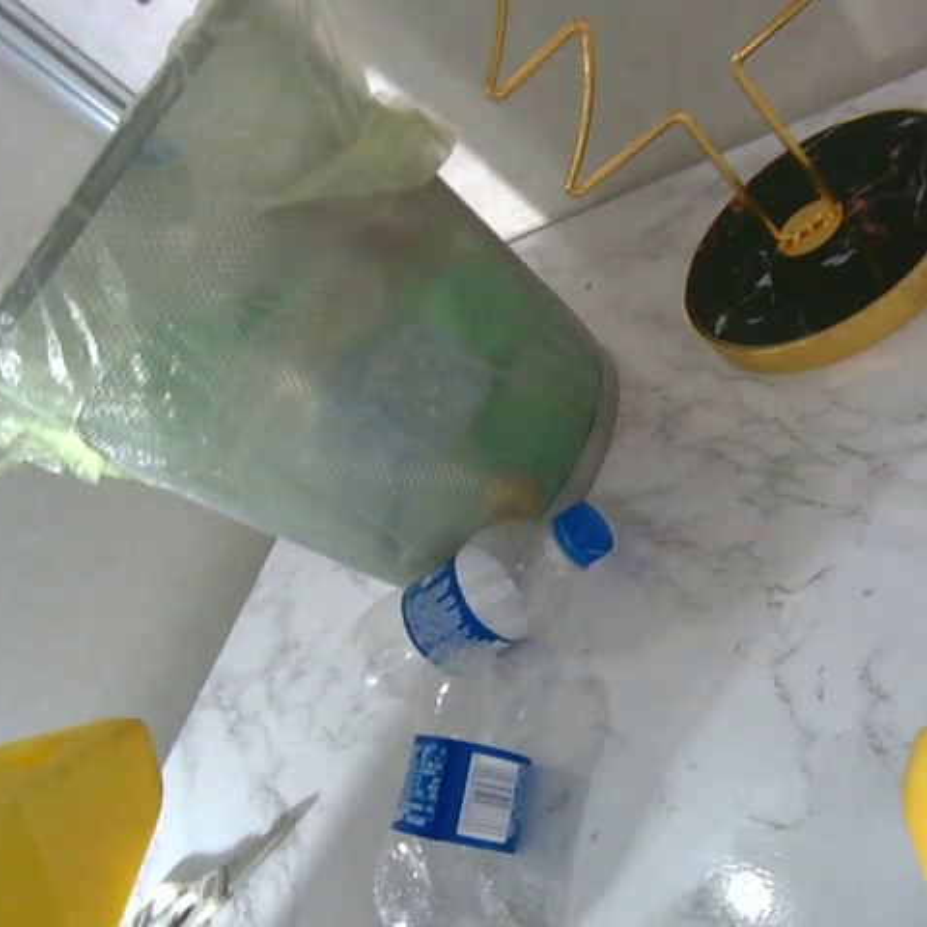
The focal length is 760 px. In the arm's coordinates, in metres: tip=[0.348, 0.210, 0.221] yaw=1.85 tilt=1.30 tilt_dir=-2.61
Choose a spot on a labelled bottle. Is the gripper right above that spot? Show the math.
Labelled bottle: pixel (474, 792)
Spot straight below the gripper: right of the image
Error right in the image ≈ -0.178 m
Error up in the image ≈ 0.089 m
Image right, in the arm's axes = (cos(yaw), sin(yaw)) = (cos(1.85), sin(1.85)) = (-0.276, 0.961)
Image up, in the arm's axes = (-sin(yaw), cos(yaw)) = (-0.961, -0.276)
Move = error right * image right + error up * image up = -0.178 * (-0.276, 0.961) + 0.089 * (-0.961, -0.276) = (-0.036, -0.196) m
Target = tip + move = (0.348, 0.210) + (-0.036, -0.196) = (0.312, 0.014) m
Length of the move = sqrt((-0.036)^2 + (-0.196)^2) = 0.199 m
Lined up (within 0.02 m)? 0.199 >= 0.02, so no
